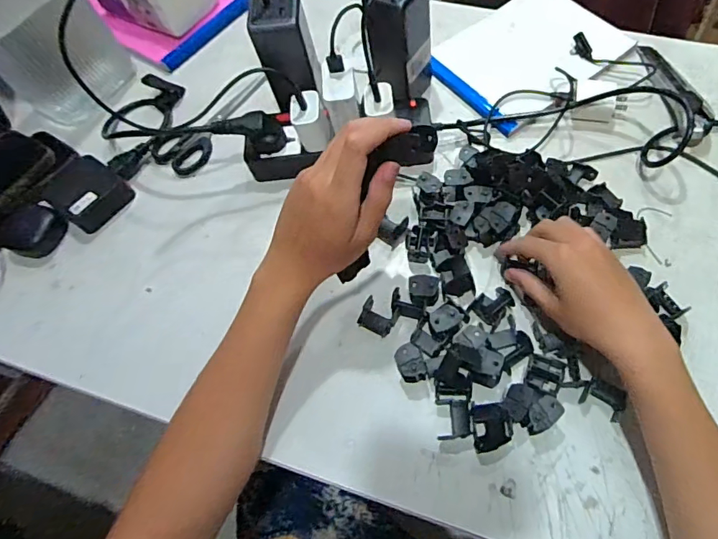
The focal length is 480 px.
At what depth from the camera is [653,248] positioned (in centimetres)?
44.0

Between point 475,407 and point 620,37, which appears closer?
point 475,407

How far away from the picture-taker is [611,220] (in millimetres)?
426

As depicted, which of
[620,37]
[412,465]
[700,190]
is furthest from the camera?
[620,37]

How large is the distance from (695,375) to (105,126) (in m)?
0.69

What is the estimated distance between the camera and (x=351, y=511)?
59.5 cm

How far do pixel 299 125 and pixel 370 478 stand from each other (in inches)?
13.14

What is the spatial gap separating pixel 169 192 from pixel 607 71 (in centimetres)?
54.0

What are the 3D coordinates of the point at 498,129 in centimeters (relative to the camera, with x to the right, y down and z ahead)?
(16.2, -16.0, 52.6)

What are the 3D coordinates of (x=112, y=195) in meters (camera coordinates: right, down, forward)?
(-0.266, -0.083, 0.569)

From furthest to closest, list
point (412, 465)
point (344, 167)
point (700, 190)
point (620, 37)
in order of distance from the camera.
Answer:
point (620, 37) → point (700, 190) → point (412, 465) → point (344, 167)

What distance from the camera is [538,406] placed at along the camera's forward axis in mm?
366

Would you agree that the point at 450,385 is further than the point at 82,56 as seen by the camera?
No

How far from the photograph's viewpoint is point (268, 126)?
0.52 metres

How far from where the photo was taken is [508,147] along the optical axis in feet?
1.73

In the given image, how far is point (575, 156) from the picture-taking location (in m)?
0.50

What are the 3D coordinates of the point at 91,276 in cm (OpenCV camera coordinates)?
(-27.3, 0.7, 54.2)

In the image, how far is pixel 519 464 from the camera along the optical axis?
37.7cm

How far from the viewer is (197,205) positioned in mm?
558

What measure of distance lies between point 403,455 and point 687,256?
1.085 feet

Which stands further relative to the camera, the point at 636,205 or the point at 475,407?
the point at 636,205

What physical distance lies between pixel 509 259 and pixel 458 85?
24.4 cm

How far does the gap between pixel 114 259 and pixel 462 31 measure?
19.75 inches
